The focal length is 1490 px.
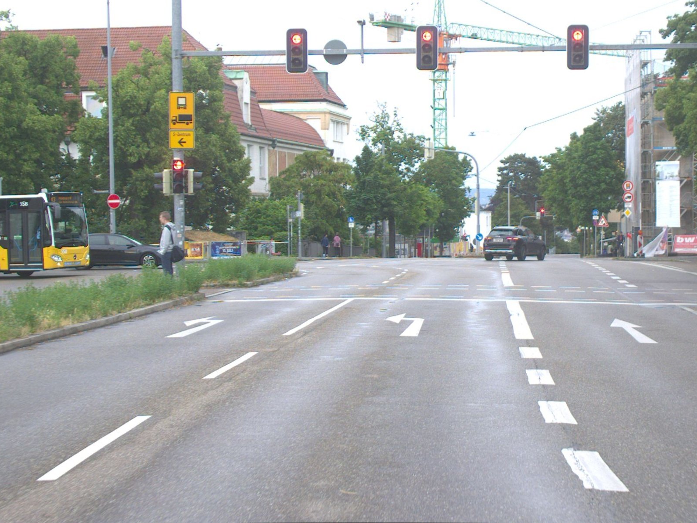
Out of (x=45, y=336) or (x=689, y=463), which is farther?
(x=45, y=336)

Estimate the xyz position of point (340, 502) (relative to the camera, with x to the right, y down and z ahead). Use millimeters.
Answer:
(-42, 1319, 8232)

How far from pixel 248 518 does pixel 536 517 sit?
154cm

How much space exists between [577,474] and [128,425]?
3.69 m

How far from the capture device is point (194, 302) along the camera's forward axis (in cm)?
2950

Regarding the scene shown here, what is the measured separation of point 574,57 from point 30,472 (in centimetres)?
2695

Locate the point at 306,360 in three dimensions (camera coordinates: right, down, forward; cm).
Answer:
(-47, 111, 1678)

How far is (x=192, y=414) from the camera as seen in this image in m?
11.8

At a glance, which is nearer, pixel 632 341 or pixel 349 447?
pixel 349 447

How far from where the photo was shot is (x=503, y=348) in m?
18.6

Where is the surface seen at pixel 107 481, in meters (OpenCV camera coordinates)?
(-1.41, 1.28, 8.78)

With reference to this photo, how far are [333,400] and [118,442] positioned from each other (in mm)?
3109

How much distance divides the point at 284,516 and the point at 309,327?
555 inches

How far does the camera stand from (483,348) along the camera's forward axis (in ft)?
61.3

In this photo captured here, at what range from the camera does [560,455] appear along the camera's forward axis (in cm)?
1001

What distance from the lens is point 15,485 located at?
885cm

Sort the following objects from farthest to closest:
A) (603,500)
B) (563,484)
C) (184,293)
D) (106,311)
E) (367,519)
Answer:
(184,293), (106,311), (563,484), (603,500), (367,519)

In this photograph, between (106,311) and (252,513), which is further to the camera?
(106,311)

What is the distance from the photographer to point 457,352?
17.8 m

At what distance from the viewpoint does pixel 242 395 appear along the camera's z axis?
13.3m

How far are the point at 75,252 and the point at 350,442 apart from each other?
1666 inches

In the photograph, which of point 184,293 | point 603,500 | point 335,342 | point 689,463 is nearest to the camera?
point 603,500

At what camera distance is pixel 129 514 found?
786cm
